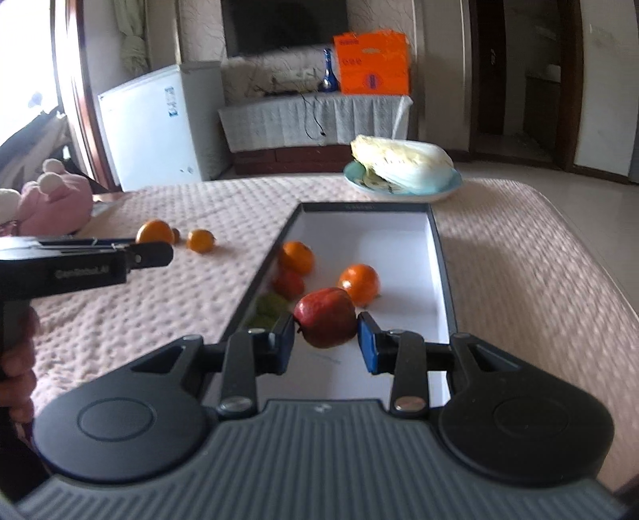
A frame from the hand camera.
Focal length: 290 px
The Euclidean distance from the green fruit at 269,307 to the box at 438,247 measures 17.4 centimeters.
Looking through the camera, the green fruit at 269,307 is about 26.0 centimeters away.
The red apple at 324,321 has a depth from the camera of 13.2 centimeters.
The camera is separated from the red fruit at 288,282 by 28.5 centimeters.
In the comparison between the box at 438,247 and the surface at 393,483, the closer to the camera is the surface at 393,483.
